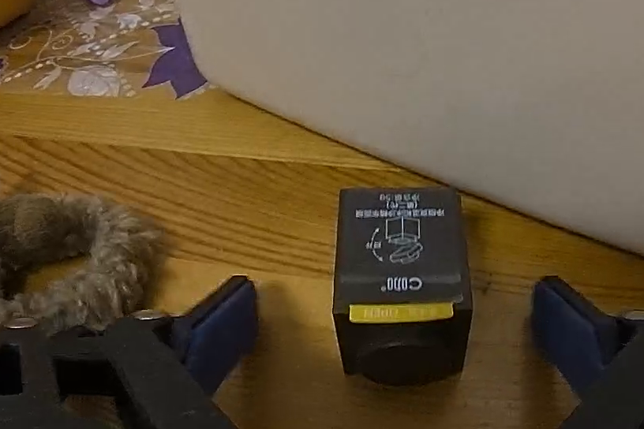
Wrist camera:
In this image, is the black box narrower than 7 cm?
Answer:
yes
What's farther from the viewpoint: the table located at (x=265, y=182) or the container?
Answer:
table
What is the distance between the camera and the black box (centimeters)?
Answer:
13.0
